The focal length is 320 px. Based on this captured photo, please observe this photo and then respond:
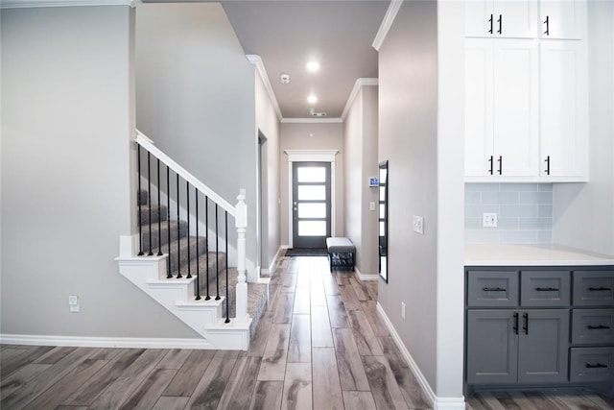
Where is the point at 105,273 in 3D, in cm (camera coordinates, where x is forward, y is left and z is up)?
(271, 174, -59)

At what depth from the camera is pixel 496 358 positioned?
2023 millimetres

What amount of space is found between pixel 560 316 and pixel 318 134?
593cm

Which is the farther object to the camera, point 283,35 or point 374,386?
point 283,35

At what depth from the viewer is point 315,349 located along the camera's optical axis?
2.71 metres

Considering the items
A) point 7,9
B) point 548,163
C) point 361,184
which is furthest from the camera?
point 361,184

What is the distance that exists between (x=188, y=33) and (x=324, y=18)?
1961 millimetres

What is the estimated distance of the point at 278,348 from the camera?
8.96ft

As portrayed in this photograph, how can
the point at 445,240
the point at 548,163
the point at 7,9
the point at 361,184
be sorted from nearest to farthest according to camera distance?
1. the point at 445,240
2. the point at 548,163
3. the point at 7,9
4. the point at 361,184

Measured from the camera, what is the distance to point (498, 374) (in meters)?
2.02

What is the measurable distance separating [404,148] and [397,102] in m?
0.47

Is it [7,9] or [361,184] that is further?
[361,184]

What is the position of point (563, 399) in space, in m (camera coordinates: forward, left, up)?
(2.05, -1.67, -1.27)

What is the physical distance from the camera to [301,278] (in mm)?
4898

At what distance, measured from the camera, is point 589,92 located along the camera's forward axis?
2270 mm

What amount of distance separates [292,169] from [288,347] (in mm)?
5074

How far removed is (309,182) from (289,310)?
4.20 m

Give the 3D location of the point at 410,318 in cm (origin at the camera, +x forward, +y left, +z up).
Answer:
(243, -79, -87)

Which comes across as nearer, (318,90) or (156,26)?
(156,26)

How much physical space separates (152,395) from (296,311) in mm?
1727

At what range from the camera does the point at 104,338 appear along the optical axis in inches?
108

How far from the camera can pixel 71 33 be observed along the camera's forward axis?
2.68m

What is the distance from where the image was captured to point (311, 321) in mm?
3305
